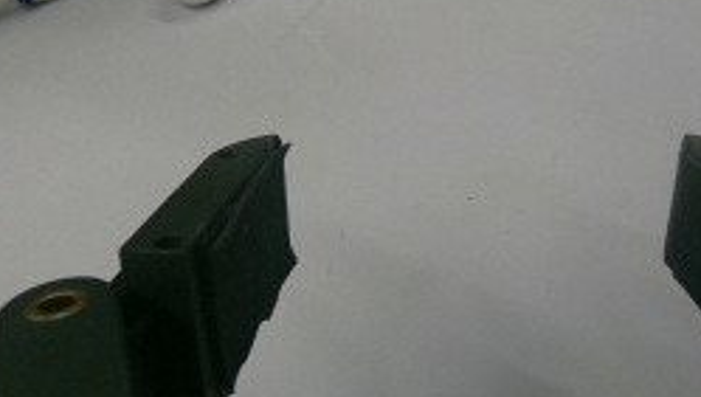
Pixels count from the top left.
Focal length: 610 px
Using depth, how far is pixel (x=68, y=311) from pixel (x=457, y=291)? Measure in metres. About 0.094 m apart.
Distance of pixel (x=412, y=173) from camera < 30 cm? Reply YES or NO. YES.
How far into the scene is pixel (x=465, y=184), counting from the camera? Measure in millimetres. Close to 166 mm.
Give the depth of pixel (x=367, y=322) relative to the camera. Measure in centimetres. Maybe 14.6 cm.
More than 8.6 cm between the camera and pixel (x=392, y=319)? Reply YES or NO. YES.
